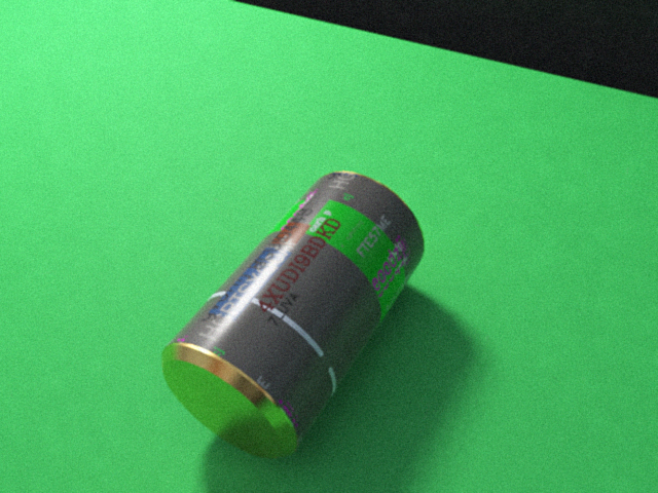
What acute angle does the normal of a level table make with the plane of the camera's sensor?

Approximately 42°

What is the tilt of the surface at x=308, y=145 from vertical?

Approximately 90°

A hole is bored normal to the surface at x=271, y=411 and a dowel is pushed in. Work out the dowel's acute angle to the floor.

Approximately 20°

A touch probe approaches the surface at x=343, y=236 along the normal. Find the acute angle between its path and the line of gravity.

Approximately 26°

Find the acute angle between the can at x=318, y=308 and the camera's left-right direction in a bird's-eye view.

Approximately 59°

